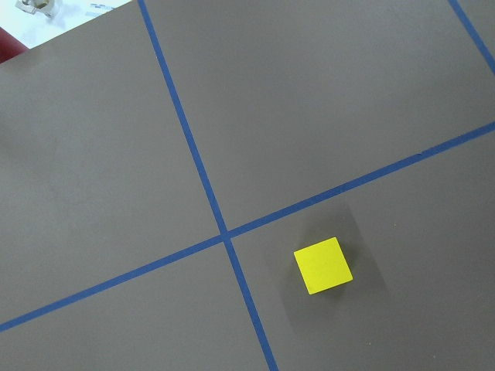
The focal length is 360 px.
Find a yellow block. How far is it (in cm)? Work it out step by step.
Position in the image: (322, 263)
Endpoints: (315, 244), (331, 286)
Size in the image = √((331 - 315)² + (286 - 244)²) = 45 px
Real size ≈ 4.8 cm
Distance from the camera = focal length · real size / size in the image = 360 · 4.8 / 45 = 38.4 cm
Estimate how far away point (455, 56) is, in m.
0.468
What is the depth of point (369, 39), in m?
0.491
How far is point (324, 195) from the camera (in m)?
0.461
